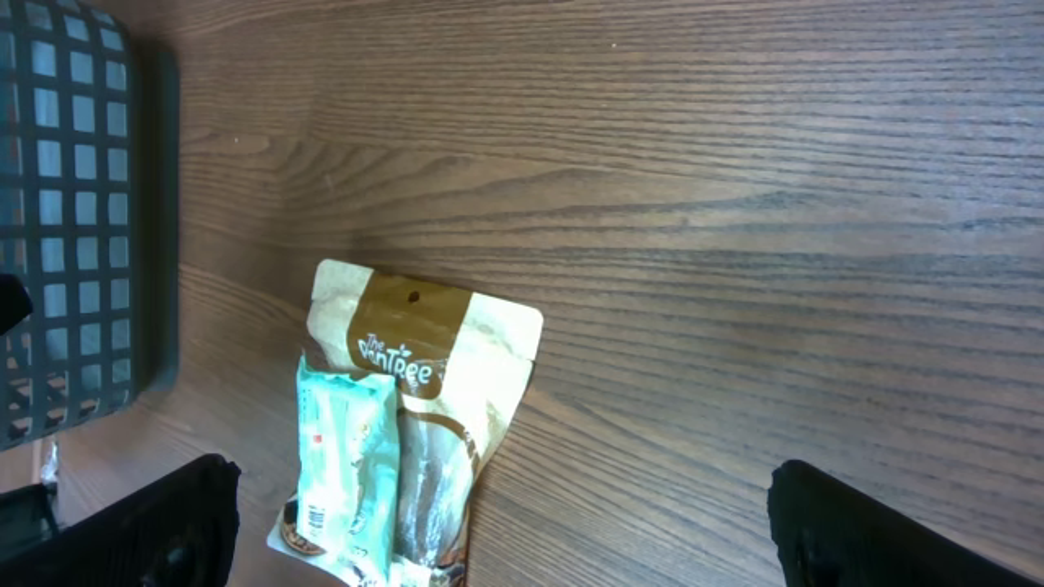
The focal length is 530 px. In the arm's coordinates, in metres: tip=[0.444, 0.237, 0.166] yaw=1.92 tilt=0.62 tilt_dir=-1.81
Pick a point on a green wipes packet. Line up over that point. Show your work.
Green wipes packet: at (338, 532)
Where the gripper would land: (713, 336)
Error right in the picture ≈ -0.202 m
Error up in the picture ≈ -0.133 m
Picture right, in the arm's axes = (cos(yaw), sin(yaw)) = (cos(1.92), sin(1.92)) = (-0.342, 0.940)
Picture up, in the arm's axes = (-sin(yaw), cos(yaw)) = (-0.940, -0.342)
Move = error right × picture right + error up × picture up = -0.202 × (-0.342, 0.940) + (-0.133) × (-0.940, -0.342) = (0.194, -0.144) m
Goal = tip + move = (0.444, 0.237) + (0.194, -0.144) = (0.638, 0.093) m
Length of the move = √(0.194² + (-0.144)²) = 0.242 m
Already lined up (within 0.02 m)? 0.242 ≥ 0.02, so no
